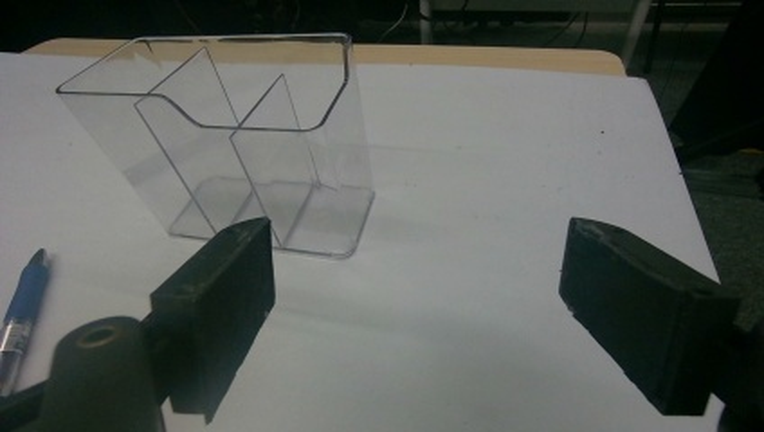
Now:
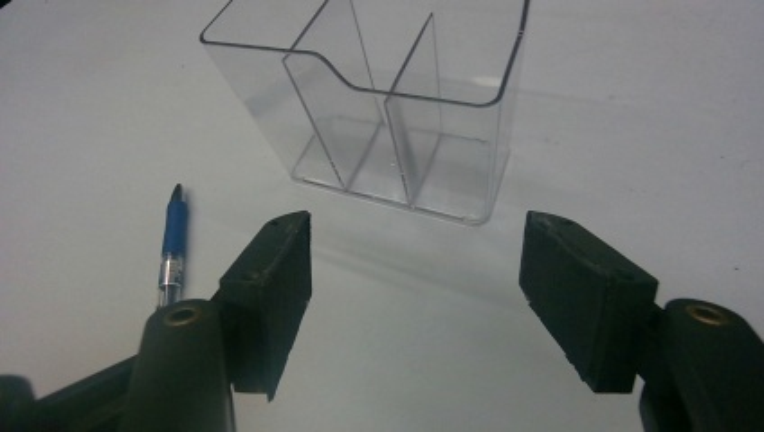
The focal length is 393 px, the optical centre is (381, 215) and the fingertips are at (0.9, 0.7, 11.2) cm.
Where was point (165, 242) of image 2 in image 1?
[9, 308]
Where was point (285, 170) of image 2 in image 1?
[162, 228]
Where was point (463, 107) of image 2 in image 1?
[295, 134]
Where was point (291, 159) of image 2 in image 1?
[168, 218]
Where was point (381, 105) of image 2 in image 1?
[227, 140]
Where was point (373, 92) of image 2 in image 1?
[218, 128]
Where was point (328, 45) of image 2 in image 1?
[190, 101]
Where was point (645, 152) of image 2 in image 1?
[486, 186]
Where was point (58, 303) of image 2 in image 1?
out of view
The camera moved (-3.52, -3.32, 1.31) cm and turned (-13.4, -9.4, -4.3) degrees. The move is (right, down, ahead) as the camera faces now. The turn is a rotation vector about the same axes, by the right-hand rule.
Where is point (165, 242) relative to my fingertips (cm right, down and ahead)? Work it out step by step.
In image 1: (9, 308)
Lens distortion: small
Without the rotation = (9, 308) rotated by (13.4, 9.4, 4.3) degrees = (119, 187)
Parallax in y = 187 - 242 = -55 px
Pixels from centre = 187 - 215 = -28 px
Depth = (focal length × move down - pixels from centre × move ahead) / parallax = (393 × (-3.32) - (-28) × 1.31) / (-55) = (-1304.76 - (-36.68)) / (-55) = -1268.08 / (-55) = 23.1 cm
Right of the camera = (x - centre x) × depth / focal length = (165 - 381) × 23.1 / 393 = -12.7 cm
Down from the camera = (y - centre y) × depth / focal length = (242 - 215) × 23.1 / 393 = 1.6 cm
From the fingertips = (right, down, depth) - fingertips = (-12.7, 1.6, 23.1) - (0.9, 0.7, 11.2) = (-13.6, 0.9, 11.9) cm
Between the fingers? no
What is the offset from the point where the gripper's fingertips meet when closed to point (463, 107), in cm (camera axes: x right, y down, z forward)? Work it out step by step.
In image 1: (295, 134)
Lens distortion: small
Without the rotation = (295, 134) rotated by (13.4, 9.4, 4.3) degrees = (367, 30)
Parallax in x = 367 - 463 = -96 px
Pixels from centre = 367 - 381 = -14 px
Depth = (focal length × move right - pixels from centre × move ahead) / parallax = (393 × (-3.52) - (-14) × 1.31) / (-96) = (-1383.36 - (-18.34)) / (-96) = -1365.02 / (-96) = 14.2 cm
Right of the camera = (x - centre x) × depth / focal length = (463 - 381) × 14.2 / 393 = 3.0 cm
Down from the camera = (y - centre y) × depth / focal length = (107 - 215) × 14.2 / 393 = -3.9 cm
From the fingertips = (right, down, depth) - fingertips = (3.0, -3.9, 14.2) - (0.9, 0.7, 11.2) = (2.1, -4.6, 3.0) cm
Between the fingers? no
